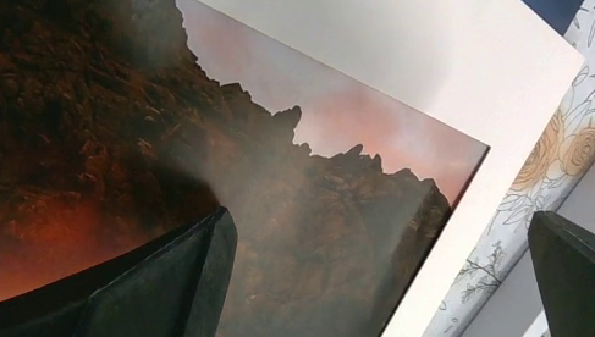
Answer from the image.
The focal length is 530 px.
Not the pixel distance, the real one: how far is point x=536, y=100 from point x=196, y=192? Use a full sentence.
A string stretched from point x=536, y=100 to point x=196, y=192 would measure 0.137 m.

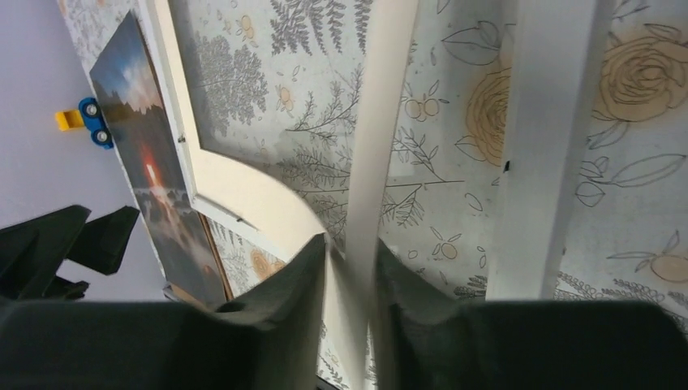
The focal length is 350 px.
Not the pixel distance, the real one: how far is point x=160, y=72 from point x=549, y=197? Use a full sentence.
A string stretched from point x=160, y=72 to point x=549, y=197 would measure 0.331 m.

